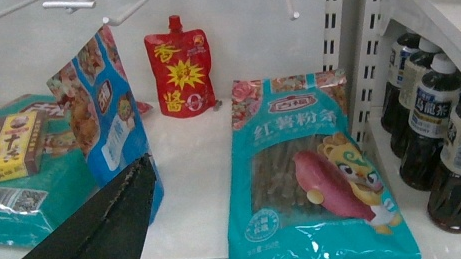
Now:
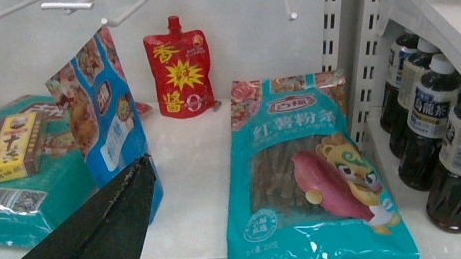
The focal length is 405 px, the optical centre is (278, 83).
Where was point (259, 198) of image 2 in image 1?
[260, 198]
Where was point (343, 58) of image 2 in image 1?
[344, 57]
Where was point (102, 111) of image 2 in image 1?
[103, 110]
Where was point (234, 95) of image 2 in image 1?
[235, 95]
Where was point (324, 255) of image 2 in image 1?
[326, 255]
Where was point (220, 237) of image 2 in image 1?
[221, 237]
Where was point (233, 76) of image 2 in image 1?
[234, 75]
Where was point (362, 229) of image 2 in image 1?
[363, 229]
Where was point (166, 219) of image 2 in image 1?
[167, 219]
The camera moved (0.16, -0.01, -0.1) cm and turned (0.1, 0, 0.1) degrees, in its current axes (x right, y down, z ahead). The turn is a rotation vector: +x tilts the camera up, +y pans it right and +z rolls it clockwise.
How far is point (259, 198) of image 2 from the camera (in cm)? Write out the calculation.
Same point in image 1: (260, 198)
Lens distortion: small
Without the rotation = (260, 198) rotated by (-0.1, 0, -0.1) degrees = (260, 199)
Shift in x = 260 - 259 = 1 px, too small to triangulate
Estimated depth ≈ 48.5 cm
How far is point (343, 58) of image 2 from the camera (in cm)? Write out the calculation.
Same point in image 1: (344, 57)
Lens distortion: small
Without the rotation = (344, 57) rotated by (-0.1, 0, -0.1) degrees = (344, 58)
Shift in x = 344 - 343 = 1 px, too small to triangulate
Estimated depth ≈ 74.4 cm
